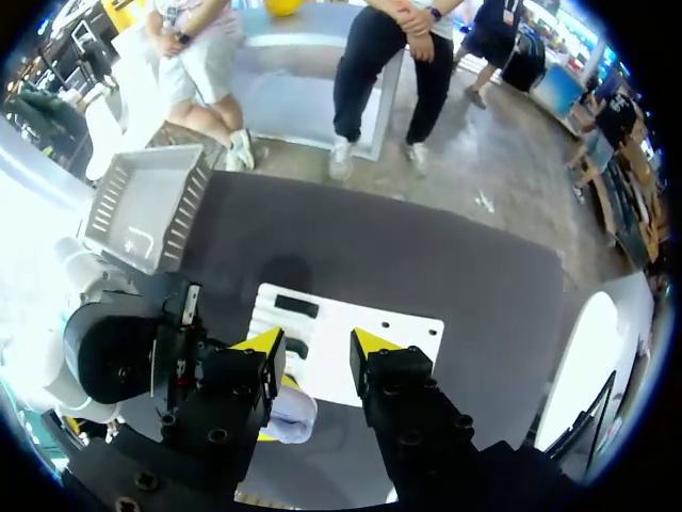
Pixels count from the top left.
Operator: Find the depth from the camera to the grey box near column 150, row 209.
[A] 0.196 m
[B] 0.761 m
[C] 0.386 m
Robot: C
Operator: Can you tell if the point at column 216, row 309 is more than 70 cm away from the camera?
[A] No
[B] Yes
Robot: A
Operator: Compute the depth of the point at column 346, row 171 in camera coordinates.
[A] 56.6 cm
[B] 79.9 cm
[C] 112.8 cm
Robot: C
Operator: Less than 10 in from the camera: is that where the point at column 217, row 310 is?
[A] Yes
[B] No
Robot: B
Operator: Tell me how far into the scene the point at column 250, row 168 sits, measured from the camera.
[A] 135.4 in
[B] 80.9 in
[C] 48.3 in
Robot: C
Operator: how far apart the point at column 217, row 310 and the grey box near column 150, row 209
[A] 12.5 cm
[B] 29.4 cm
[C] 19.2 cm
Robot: B
